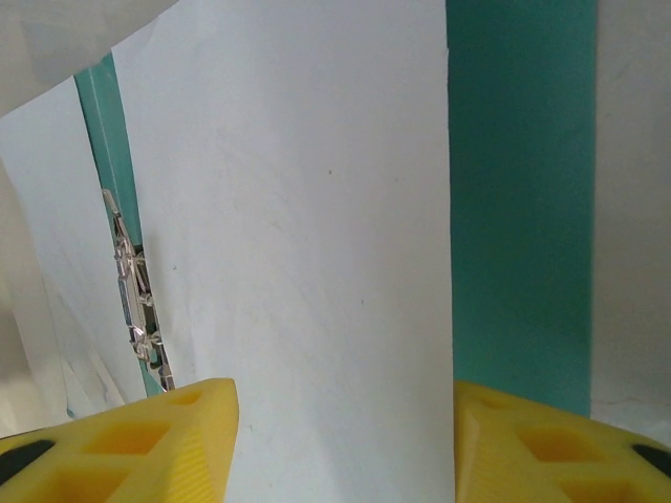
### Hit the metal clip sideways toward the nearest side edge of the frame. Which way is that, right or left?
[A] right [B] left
B

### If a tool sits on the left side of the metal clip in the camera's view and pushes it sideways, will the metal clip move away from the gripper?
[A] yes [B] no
B

